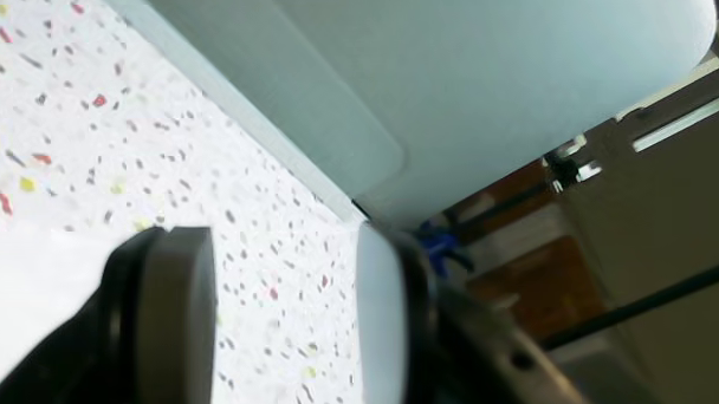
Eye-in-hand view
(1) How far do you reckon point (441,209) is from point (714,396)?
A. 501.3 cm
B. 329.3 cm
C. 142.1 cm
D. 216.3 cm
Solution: C. 142.1 cm
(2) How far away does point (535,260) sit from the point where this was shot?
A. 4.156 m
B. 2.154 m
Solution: B. 2.154 m
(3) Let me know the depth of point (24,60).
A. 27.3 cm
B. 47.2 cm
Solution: B. 47.2 cm
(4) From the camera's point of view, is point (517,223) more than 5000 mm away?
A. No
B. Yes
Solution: A. No
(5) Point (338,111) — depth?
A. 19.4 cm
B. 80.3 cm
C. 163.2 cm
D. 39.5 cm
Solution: B. 80.3 cm
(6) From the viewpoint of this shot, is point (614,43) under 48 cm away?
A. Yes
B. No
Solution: B. No
